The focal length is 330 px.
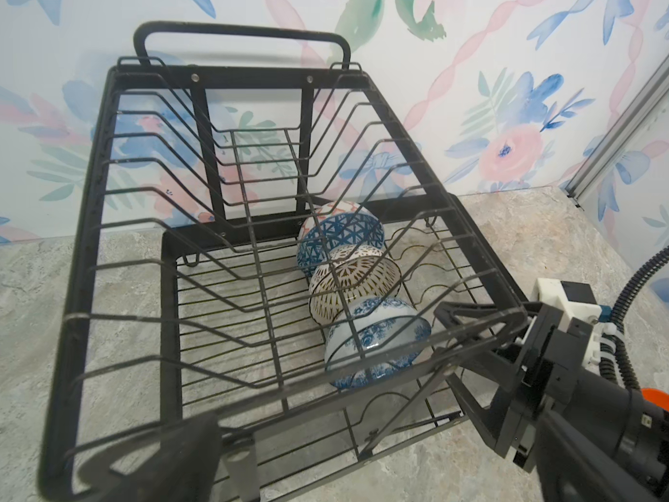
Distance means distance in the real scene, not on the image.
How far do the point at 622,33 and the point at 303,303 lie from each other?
0.615 meters

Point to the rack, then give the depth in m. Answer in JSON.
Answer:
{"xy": [86, 226], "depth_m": 0.178}

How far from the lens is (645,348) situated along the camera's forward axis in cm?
44.6

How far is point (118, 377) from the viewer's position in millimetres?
373

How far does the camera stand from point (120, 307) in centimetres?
41.7

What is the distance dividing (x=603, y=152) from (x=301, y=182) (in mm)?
656

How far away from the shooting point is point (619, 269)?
53.9 cm

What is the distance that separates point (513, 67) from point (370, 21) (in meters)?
0.238

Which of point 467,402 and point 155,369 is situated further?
point 155,369

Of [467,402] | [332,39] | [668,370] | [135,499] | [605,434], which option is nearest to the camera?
[135,499]

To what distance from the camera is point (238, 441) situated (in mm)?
128

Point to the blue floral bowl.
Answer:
(376,342)

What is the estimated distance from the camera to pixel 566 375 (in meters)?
0.176

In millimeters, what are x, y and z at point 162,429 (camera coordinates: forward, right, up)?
(115, -54, -54)

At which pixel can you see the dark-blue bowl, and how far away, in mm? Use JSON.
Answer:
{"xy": [340, 237], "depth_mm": 382}

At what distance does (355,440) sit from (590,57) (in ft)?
2.043

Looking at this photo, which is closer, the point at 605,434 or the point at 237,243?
the point at 605,434

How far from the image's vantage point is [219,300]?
43.2 cm

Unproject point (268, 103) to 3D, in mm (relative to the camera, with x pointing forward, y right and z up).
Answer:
(416, -80, 172)

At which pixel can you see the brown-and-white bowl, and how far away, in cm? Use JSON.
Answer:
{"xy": [352, 282], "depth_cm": 35.6}

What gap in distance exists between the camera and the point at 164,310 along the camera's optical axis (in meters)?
0.355
